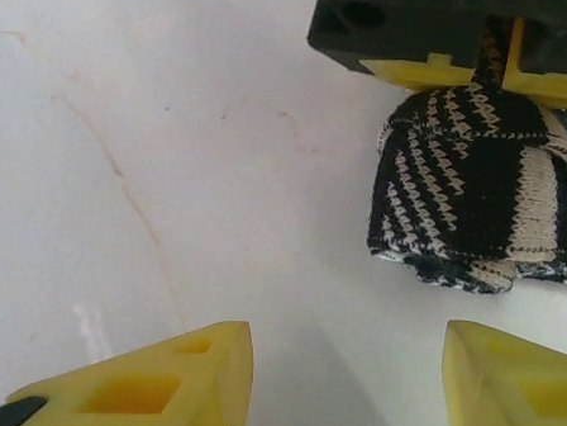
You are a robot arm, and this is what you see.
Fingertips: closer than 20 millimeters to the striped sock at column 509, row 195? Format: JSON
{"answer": false}
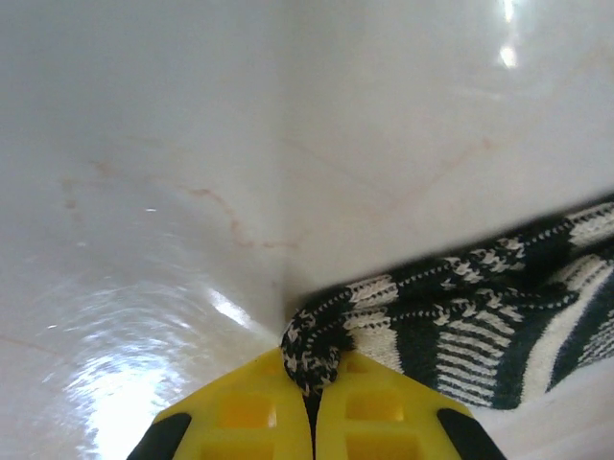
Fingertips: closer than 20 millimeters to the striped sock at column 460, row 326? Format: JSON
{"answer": false}
